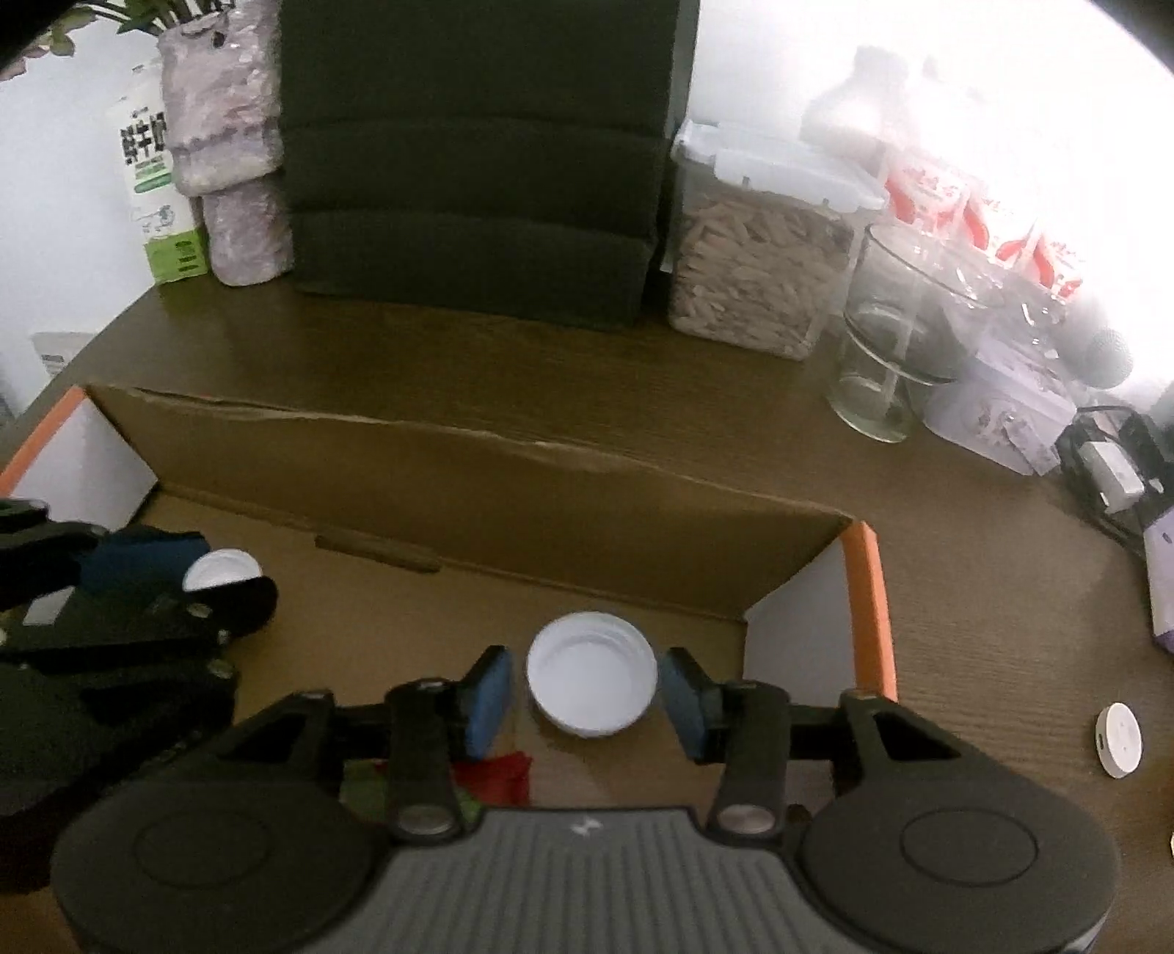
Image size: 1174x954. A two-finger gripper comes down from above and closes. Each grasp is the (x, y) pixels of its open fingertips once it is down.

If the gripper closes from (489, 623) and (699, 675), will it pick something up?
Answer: No

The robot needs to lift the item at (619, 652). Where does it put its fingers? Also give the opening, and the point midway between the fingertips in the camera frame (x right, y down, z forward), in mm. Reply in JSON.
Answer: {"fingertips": [[496, 670], [674, 704]], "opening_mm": 62, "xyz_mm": [-1, 54, 181]}

